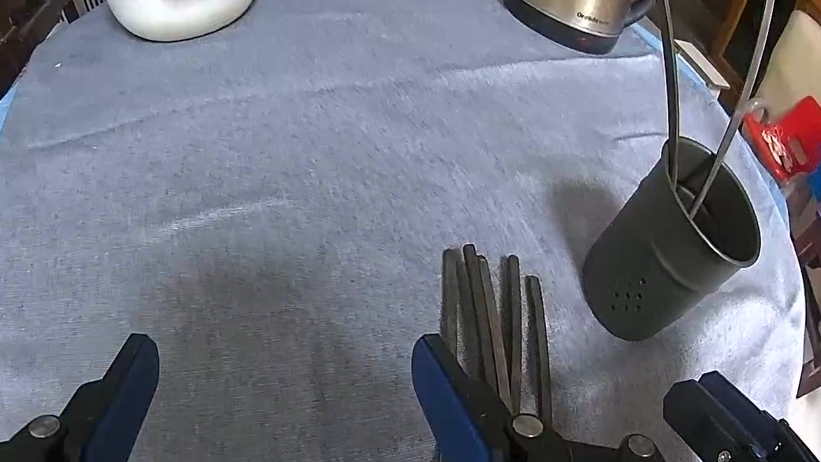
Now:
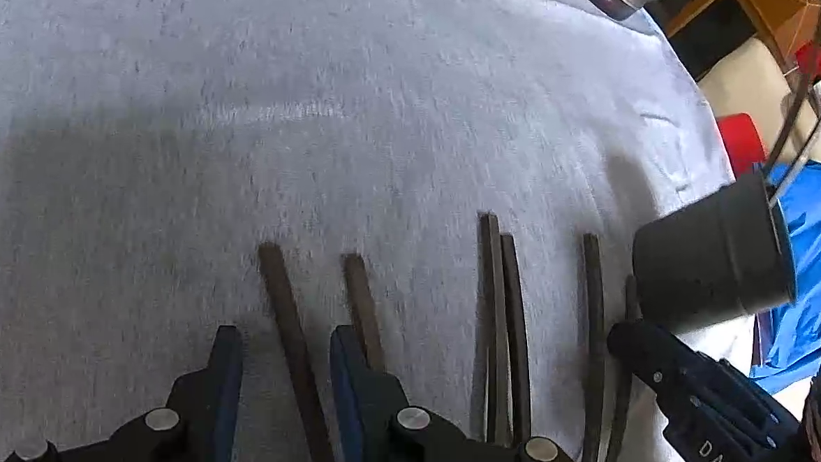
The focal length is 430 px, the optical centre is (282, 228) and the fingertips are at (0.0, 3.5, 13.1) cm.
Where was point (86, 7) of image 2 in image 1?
[138, 156]
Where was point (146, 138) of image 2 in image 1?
[168, 233]
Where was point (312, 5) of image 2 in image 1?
[279, 133]
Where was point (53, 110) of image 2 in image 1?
[121, 218]
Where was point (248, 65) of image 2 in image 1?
[231, 182]
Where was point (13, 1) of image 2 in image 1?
[95, 154]
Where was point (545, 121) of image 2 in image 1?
[475, 173]
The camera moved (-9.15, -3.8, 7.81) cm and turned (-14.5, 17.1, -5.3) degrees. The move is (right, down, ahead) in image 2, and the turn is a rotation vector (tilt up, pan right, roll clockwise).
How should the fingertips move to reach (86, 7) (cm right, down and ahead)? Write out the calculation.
In image 1: (138, 156)
Lens distortion: too large to triangulate
Depth by eye: about 15.3 cm
Right of the camera: about -8.4 cm
Down from the camera: about -9.5 cm
Offset = (right, down, depth) - fingertips = (-8.4, -9.5, 15.3) - (0.0, 3.5, 13.1) = (-8.4, -13.0, 2.2) cm
Would closing now pinch that exact spot? no
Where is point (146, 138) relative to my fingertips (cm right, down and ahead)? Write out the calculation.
In image 1: (168, 233)
Lens distortion: small
Corrected for the turn = (168, 233) rotated by (14.5, -17.1, 5.3) degrees = (12, 95)
Parallax in x = 12 - 146 = -134 px
Pixels from centre = 12 - 282 = -270 px
Depth = (focal length * move right - pixels from centre * move ahead) / parallax = (430 * (-9.15) - (-270) * 7.81) / (-134) = (-3934.5 - (-2108.7)) / (-134) = -1825.8 / (-134) = 13.6 cm
Right of the camera: about -4.5 cm
Down from the camera: about -3.0 cm
Offset = (right, down, depth) - fingertips = (-4.5, -3.0, 13.6) - (0.0, 3.5, 13.1) = (-4.5, -6.5, 0.5) cm
Would closing now pinch that exact spot? no
